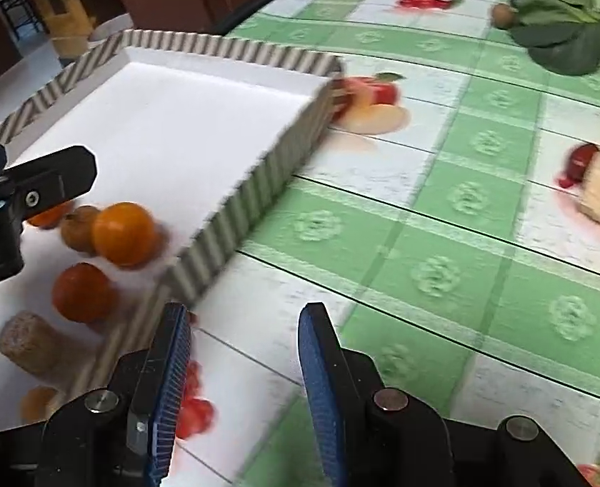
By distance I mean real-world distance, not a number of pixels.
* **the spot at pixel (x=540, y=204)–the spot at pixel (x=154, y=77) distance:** 313 mm.
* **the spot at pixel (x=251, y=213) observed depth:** 226 mm.
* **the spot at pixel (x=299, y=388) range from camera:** 176 mm.
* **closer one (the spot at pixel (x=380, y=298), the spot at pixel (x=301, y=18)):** The spot at pixel (x=380, y=298).
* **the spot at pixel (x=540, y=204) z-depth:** 213 mm.
